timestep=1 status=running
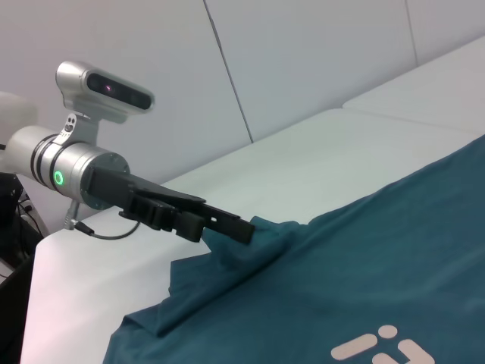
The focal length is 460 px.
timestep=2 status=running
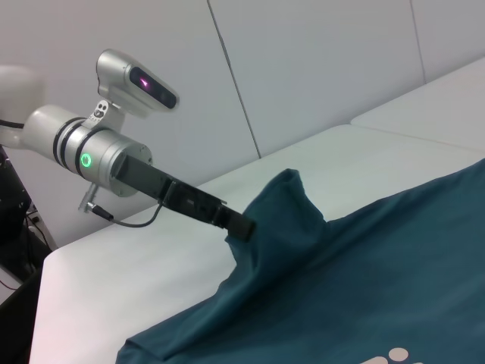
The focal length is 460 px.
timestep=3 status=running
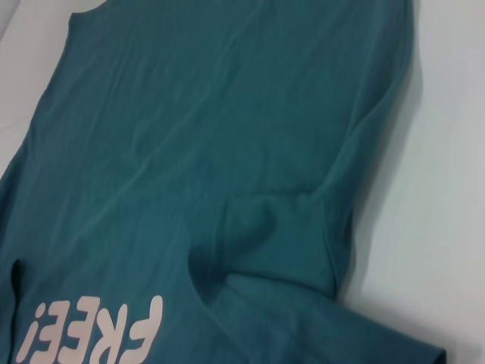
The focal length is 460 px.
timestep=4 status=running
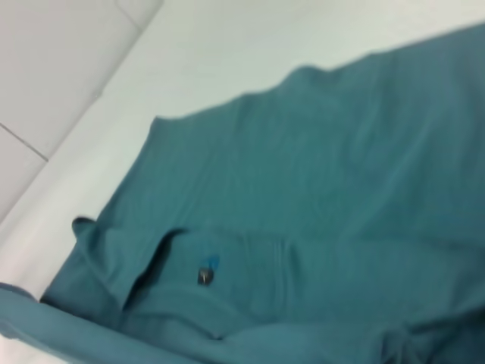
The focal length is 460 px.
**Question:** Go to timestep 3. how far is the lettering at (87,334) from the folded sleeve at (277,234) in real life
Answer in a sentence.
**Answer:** Measured in 3D, the distance from the folded sleeve at (277,234) to the lettering at (87,334) is 17.9 cm.

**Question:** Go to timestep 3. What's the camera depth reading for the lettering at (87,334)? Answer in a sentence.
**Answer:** The depth of the lettering at (87,334) is 35.1 cm.

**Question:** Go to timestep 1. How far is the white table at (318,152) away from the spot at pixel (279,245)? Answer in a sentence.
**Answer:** Between the white table at (318,152) and the spot at pixel (279,245), the distance is 26.8 cm.

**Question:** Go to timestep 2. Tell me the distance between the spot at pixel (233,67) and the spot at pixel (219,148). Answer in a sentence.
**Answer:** The 3D distance between the spot at pixel (233,67) and the spot at pixel (219,148) comes to 14.9 cm.

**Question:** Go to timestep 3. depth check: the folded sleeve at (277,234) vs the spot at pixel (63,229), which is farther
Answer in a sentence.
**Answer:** Between the folded sleeve at (277,234) and the spot at pixel (63,229), the one lying at greater depth is the spot at pixel (63,229).

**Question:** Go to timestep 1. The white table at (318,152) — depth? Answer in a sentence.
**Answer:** Looking through the camera, the white table at (318,152) is about 70.7 cm away.

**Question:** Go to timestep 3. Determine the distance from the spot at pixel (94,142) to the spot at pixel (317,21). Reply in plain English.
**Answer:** Straight-line distance, the spot at pixel (94,142) to the spot at pixel (317,21): 27.0 cm.

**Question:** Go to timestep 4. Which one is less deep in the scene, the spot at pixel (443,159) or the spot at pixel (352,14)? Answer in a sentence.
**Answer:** From the camera's viewpoint, the closer of the spot at pixel (443,159) and the spot at pixel (352,14) is the spot at pixel (443,159).

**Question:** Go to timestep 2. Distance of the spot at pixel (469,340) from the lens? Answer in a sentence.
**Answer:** The spot at pixel (469,340) has a depth from the camera of 32.1 cm.

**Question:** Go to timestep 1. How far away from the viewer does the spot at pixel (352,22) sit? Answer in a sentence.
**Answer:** The photo places the spot at pixel (352,22) at a depth of 86.4 cm.

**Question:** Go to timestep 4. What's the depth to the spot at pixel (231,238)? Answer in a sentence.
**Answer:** The spot at pixel (231,238) has a depth from the camera of 39.5 cm.

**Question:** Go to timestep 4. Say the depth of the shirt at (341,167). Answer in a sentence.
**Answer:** The estimated depth of the shirt at (341,167) from the camera is 36.2 cm.

